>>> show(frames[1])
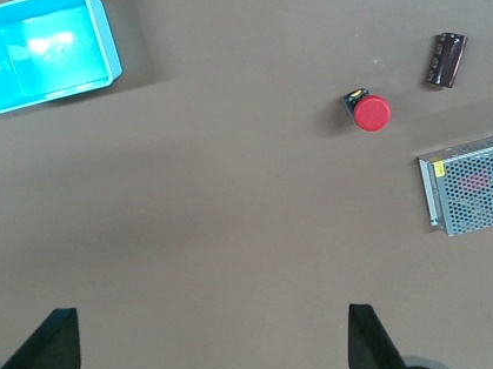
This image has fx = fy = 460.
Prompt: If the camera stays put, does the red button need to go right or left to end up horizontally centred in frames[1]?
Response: left

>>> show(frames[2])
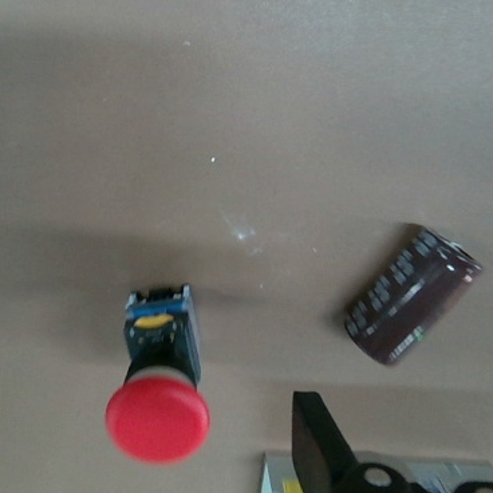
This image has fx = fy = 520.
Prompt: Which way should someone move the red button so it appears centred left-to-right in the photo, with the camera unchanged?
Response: right

